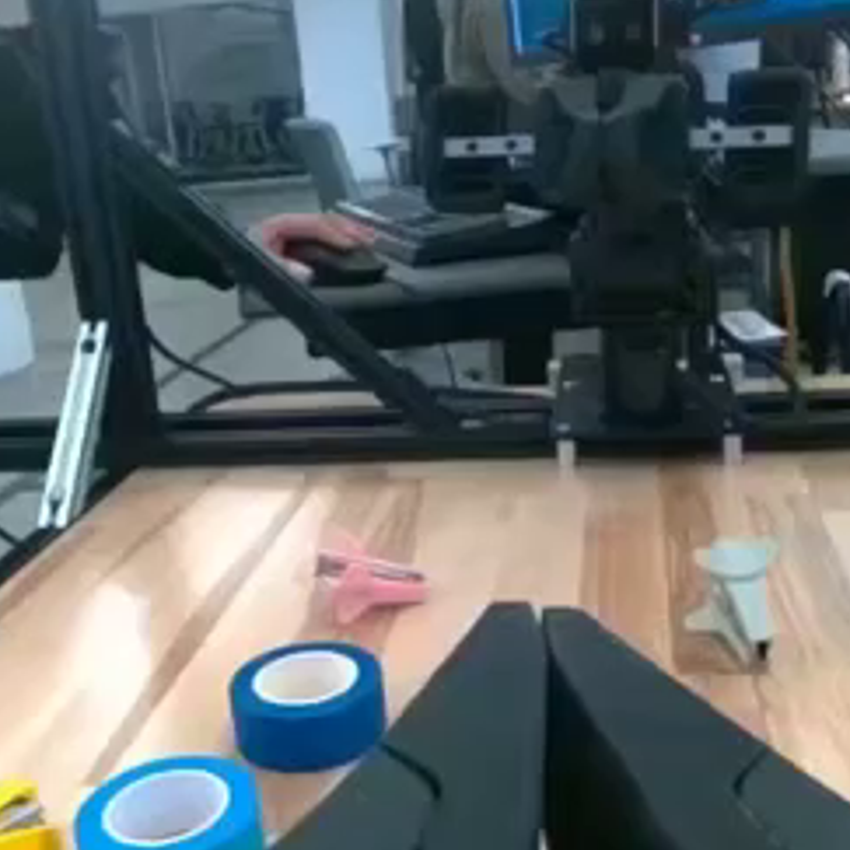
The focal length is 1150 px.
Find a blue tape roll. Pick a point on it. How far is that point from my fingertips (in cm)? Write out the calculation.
Where the fingertips would meet: at (543, 651), depth: about 10.9 cm
Blue tape roll: at (309, 690), depth: about 46.8 cm
Ahead = object depth - fingertip depth = 46.8 - 10.9 = 35.9 cm
Right of the fingertips: about -6.1 cm
Down from the fingertips: about 7.7 cm
Total distance = sqrt(ahead^2 + right^2 + down^2) = sqrt(35.9^2 + (-6.1)^2 + 7.7^2) = 37.2 cm
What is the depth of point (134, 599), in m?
0.60
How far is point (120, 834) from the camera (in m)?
0.37
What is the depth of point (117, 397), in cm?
80.5
